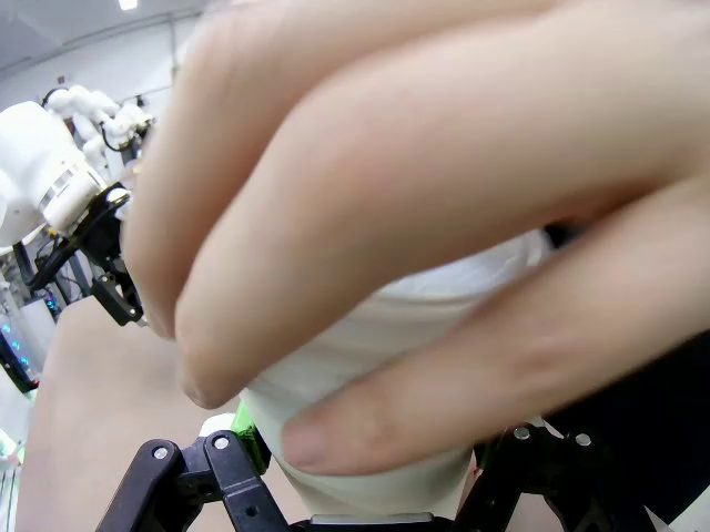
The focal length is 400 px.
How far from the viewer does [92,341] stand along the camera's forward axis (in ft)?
1.97

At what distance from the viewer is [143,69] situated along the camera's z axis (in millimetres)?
4821

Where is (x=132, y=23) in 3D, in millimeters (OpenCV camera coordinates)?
(-3209, -3605, 4363)

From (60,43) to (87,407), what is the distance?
591.7 cm

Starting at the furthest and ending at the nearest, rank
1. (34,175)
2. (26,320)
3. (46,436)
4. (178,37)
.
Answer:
(178,37) > (26,320) > (46,436) > (34,175)

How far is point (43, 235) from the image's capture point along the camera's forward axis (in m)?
1.72

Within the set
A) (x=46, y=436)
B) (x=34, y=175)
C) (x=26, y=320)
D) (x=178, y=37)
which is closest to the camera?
(x=34, y=175)

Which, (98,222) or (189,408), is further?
(189,408)

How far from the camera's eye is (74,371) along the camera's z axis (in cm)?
52.8

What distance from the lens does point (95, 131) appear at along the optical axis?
204.2 centimetres

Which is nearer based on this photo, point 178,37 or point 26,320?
point 26,320

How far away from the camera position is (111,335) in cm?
61.5

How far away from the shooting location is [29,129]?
1.069ft

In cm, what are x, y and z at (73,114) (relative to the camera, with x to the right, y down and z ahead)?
(-155.0, -87.8, 171.0)

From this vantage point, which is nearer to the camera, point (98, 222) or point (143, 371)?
point (98, 222)

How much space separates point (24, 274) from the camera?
1.339ft

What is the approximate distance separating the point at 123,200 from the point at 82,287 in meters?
2.43

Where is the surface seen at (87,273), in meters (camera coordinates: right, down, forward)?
(-1.846, -0.008, 2.351)

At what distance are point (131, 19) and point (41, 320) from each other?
4.75 m

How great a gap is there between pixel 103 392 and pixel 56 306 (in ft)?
6.49

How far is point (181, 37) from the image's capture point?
4.96 m

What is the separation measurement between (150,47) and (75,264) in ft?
14.03

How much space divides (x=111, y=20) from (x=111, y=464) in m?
5.89
